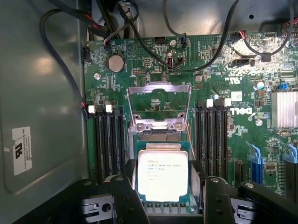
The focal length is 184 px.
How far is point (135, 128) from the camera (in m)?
0.221
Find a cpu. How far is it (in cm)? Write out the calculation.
Position in the image: (163, 175)
Edges: (162, 201), (162, 141)
Apparent size = 201 − 141 = 60 px
Physical size ≈ 4.5 cm
Distance = focal length × physical size ÷ apparent size = 184 × 4.5 ÷ 60 = 13.8 cm
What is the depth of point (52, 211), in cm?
7.7
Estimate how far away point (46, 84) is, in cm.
15.3
